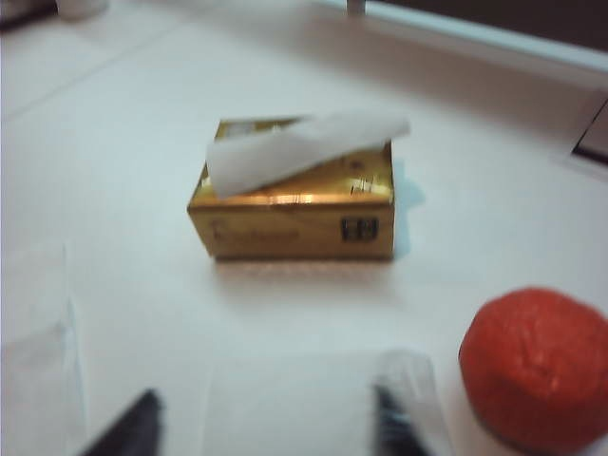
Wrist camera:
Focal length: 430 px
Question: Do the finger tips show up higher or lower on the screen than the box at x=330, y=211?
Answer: lower

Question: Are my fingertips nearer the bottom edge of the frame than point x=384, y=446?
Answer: no

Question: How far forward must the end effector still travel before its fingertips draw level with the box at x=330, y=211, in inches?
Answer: 6.7

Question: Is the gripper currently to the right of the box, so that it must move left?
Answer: no

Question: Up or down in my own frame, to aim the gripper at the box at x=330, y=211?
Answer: down

